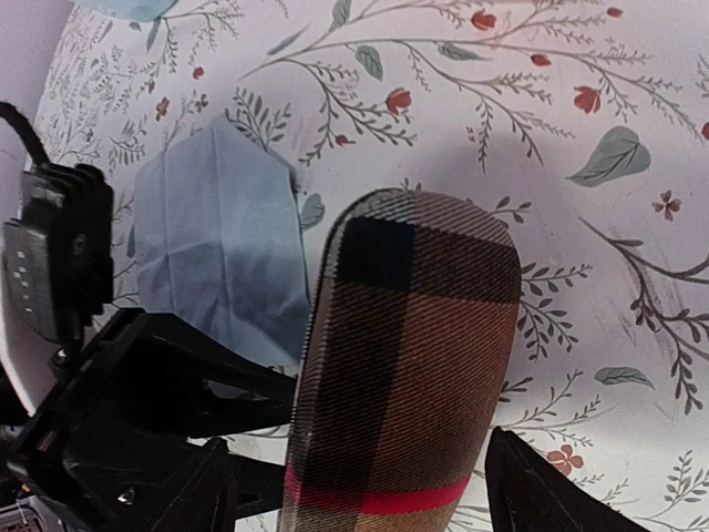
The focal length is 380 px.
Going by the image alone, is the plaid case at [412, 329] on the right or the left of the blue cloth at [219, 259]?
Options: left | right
right

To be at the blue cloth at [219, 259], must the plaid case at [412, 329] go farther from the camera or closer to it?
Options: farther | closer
farther

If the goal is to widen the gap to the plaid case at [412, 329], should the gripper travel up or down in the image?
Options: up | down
down

